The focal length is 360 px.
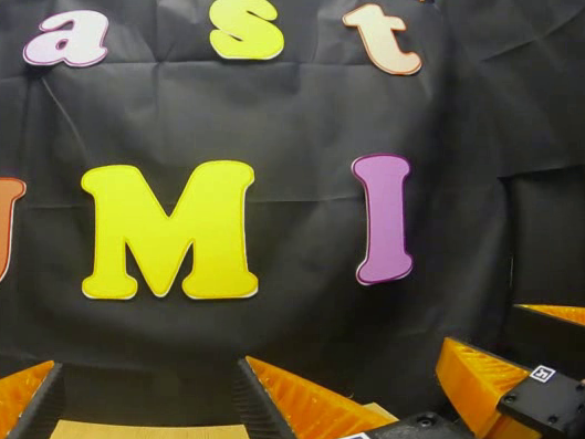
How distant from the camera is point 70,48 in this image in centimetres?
59.2

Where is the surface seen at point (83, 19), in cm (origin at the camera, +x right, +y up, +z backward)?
(-44.8, 56.6, -60.9)

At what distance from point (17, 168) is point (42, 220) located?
14.6 centimetres

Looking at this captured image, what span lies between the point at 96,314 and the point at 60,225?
20.4 centimetres

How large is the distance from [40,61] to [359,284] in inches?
34.85

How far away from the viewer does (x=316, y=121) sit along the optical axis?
705 mm

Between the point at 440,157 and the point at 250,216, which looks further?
the point at 440,157

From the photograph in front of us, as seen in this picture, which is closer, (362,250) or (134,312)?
(134,312)

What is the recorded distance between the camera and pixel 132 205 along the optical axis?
0.575m

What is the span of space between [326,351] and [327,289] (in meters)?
0.145

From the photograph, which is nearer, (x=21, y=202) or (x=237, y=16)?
(x=21, y=202)

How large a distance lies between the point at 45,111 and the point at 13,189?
0.676 feet

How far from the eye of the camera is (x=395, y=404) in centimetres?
71.5

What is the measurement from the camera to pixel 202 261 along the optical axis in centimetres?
59.7

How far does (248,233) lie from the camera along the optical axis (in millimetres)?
627

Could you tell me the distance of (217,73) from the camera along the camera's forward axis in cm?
67.1

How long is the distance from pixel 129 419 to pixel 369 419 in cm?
65.5

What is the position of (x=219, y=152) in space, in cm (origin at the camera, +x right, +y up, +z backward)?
(-13.2, 14.3, -63.4)

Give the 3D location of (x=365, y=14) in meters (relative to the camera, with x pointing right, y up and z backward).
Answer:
(0.256, 0.596, -0.791)

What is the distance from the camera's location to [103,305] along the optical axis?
1.759ft

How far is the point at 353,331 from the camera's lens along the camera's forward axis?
683 mm
